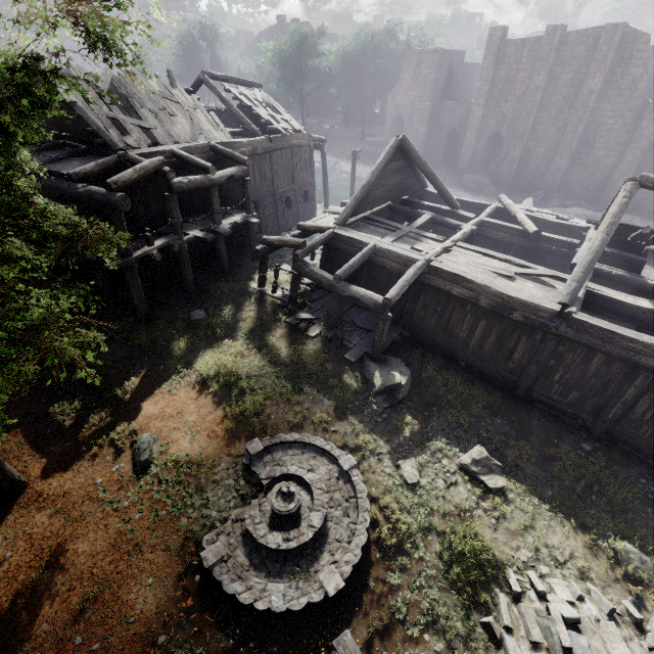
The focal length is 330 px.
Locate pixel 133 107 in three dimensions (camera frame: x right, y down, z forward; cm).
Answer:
(-910, -1030, 1537)

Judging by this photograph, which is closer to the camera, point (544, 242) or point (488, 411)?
point (488, 411)

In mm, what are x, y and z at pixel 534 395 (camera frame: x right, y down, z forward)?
(7358, 2441, 11570)

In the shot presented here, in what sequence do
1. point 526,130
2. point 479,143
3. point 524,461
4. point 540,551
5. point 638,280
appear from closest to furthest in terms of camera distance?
point 540,551, point 524,461, point 638,280, point 526,130, point 479,143

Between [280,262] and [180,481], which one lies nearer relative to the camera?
[180,481]

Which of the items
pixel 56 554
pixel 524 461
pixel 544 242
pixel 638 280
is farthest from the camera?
pixel 544 242

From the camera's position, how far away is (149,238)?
13.1 metres

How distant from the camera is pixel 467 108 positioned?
3534cm

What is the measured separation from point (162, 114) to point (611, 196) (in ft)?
119

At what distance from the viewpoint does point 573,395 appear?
425 inches

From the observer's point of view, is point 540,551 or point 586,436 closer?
point 540,551

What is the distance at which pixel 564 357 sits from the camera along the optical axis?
413 inches

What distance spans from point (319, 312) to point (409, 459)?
7.33 meters

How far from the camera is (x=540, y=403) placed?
1161 centimetres

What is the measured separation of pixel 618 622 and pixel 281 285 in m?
15.5

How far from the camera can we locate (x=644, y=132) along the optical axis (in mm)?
26250

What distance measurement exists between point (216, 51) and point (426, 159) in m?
40.4

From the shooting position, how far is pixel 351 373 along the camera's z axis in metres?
12.3

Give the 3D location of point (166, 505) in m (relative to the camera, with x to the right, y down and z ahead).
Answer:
(-4.19, 4.64, 8.52)

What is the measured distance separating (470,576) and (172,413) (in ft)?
30.8

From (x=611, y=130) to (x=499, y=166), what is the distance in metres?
9.16

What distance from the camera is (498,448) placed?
407 inches

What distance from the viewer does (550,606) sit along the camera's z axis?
23.0 feet
